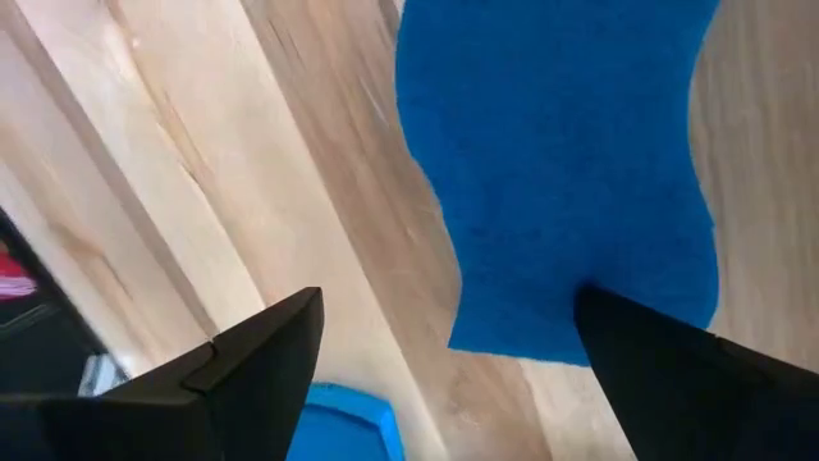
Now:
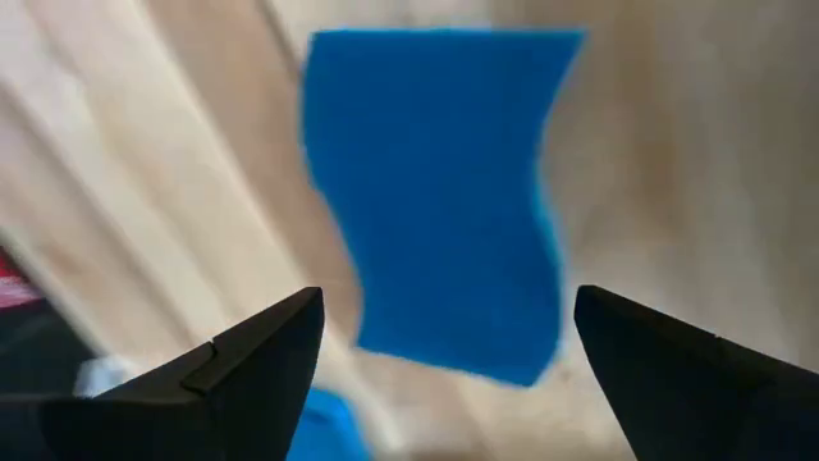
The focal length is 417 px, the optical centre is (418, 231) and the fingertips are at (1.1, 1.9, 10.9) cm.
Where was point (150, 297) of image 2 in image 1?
[175, 286]
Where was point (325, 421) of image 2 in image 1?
[372, 428]
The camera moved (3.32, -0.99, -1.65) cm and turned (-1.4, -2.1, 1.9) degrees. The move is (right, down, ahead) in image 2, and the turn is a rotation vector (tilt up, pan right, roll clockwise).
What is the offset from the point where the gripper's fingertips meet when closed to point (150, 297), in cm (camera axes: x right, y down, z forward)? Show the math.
Same point in image 1: (175, 286)
Lens distortion: small
Without the rotation = (175, 286) rotated by (1.4, 2.1, -1.9) degrees = (197, 282)
Disparity in x = 197 − 150 = 47 px
Pixels from centre = 197 − 418 = -221 px
Depth = (focal length × move right − pixels from centre × move ahead) / disparity = (417 × 3.32 − (-221) × (-1.65)) / 47 = (1384.44 − 364.65) / 47 = 1019.79 / 47 = 21.7 cm
Right of the camera ≈ -14.1 cm
Down from the camera ≈ 3.5 cm
Offset = (right, down, depth) − fingertips = (-14.1, 3.5, 21.7) − (1.1, 1.9, 10.9) = (-15.2, 1.6, 10.8) cm
Is that point where the fingertips would close? no
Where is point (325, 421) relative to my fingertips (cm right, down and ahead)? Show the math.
Same point in image 1: (372, 428)
Lens distortion: small
Without the rotation = (372, 428) rotated by (1.4, 2.1, -1.9) degrees = (394, 416)
Disparity in x = 394 − 325 = 69 px
Pixels from centre = 394 − 418 = -24 px
Depth = (focal length × move right − pixels from centre × move ahead) / disparity = (417 × 3.32 − (-24) × (-1.65)) / 69 = (1384.44 − 39.6) / 69 = 1344.84 / 69 = 19.5 cm
Right of the camera ≈ -4.3 cm
Down from the camera ≈ 9.0 cm
Offset = (right, down, depth) − fingertips = (-4.3, 9.0, 19.5) − (1.1, 1.9, 10.9) = (-5.4, 7.1, 8.6) cm
Is that point where the fingertips would close? no
